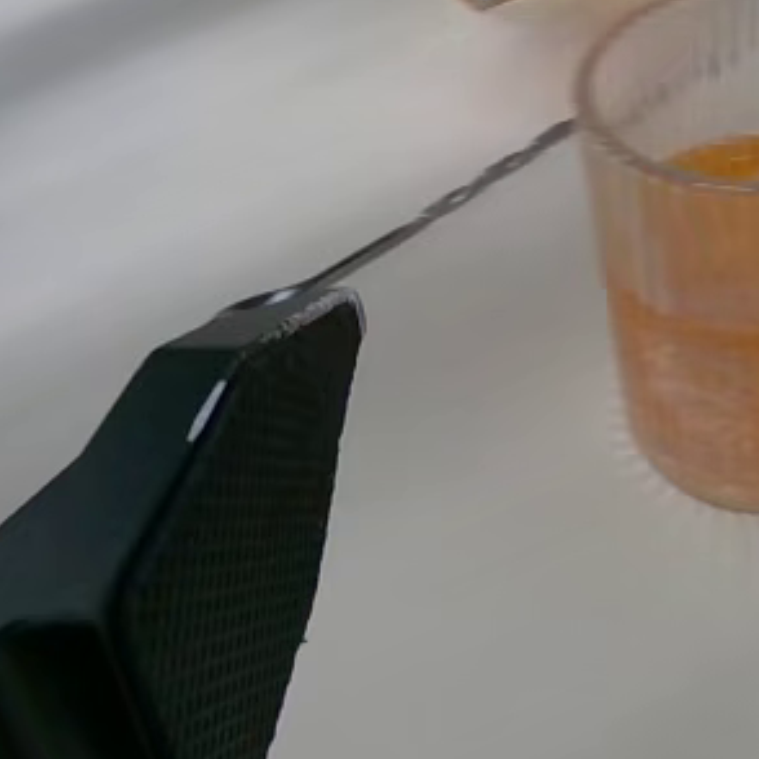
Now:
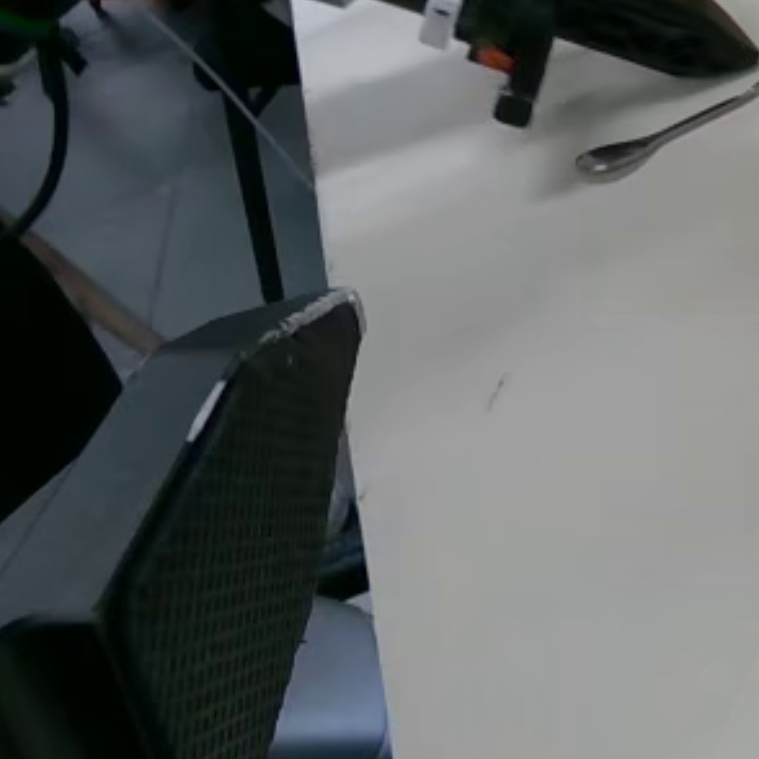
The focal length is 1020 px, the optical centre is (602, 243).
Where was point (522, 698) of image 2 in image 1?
out of view
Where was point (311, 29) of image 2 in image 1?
out of view
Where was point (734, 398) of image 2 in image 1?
[412, 609]
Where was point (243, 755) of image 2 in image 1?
on the gripper
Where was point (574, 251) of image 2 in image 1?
hidden
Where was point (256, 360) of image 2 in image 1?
on the gripper
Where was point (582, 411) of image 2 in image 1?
hidden
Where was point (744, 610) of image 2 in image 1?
out of view
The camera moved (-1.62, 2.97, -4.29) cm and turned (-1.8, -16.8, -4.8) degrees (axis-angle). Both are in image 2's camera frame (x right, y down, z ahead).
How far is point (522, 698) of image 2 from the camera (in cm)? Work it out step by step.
Match in image 1: out of view, so can't triangulate
Depth by eye ≈ 21.9 cm
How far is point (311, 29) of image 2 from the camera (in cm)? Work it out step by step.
Match in image 1: out of view, so can't triangulate
Depth by eye ≈ 46.5 cm
